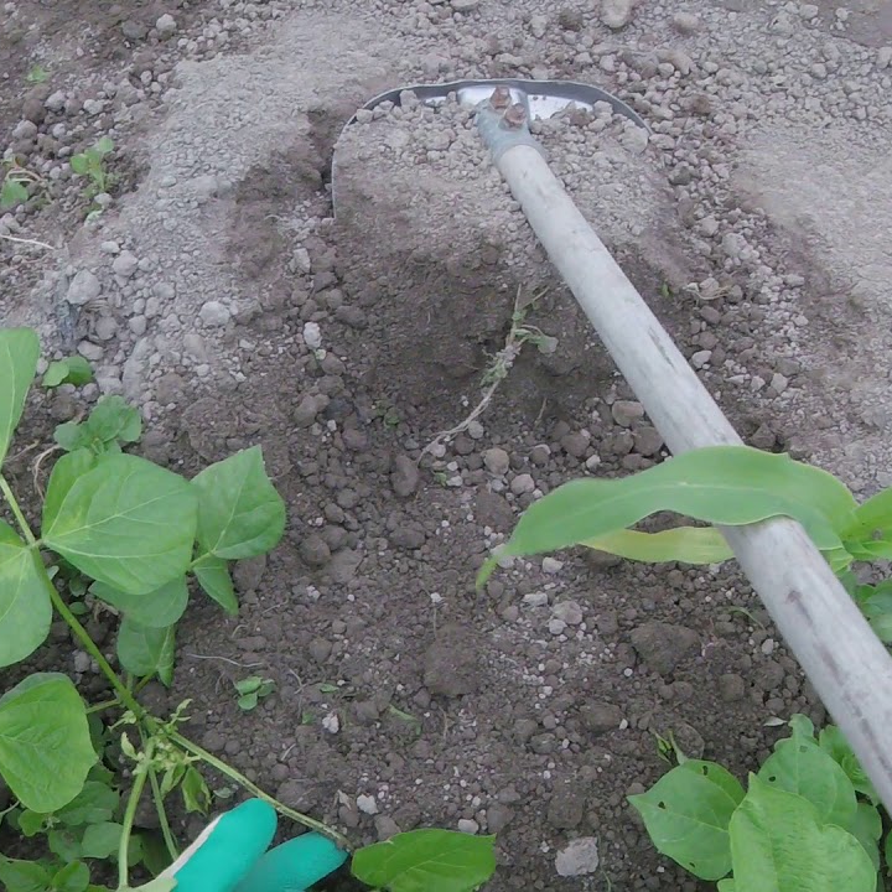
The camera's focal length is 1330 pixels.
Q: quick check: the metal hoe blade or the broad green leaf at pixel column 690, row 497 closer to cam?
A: It looks like the broad green leaf is nearer.
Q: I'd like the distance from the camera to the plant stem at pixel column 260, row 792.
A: Close to 23.5 inches.
